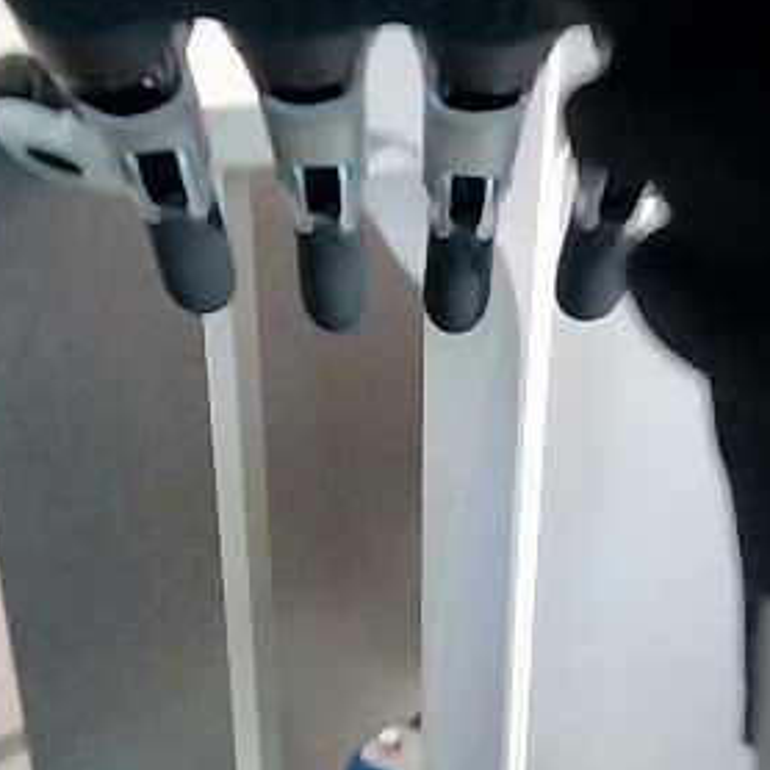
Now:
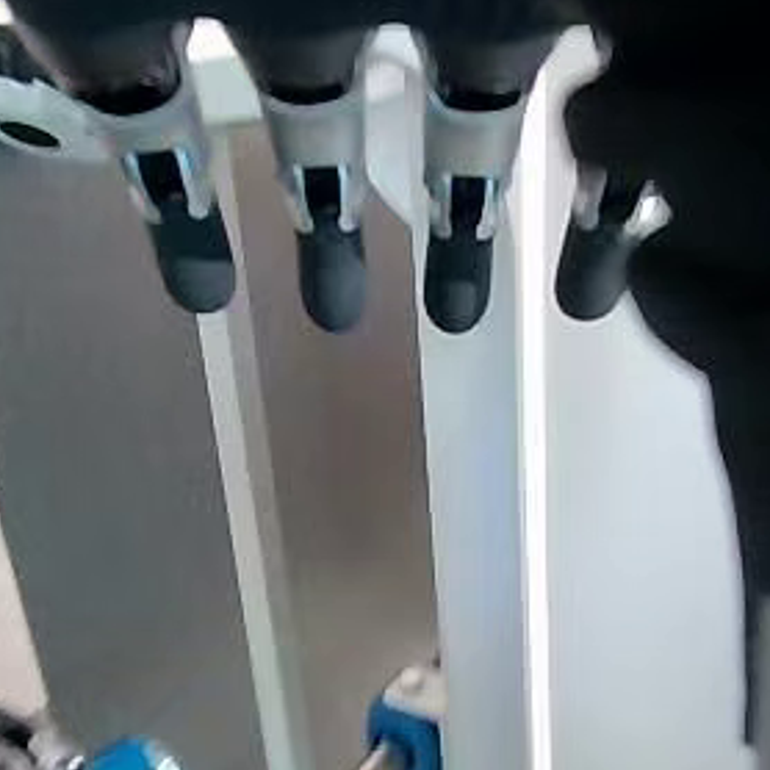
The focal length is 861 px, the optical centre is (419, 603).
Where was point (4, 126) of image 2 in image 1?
[30, 151]
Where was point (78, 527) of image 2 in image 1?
[71, 550]
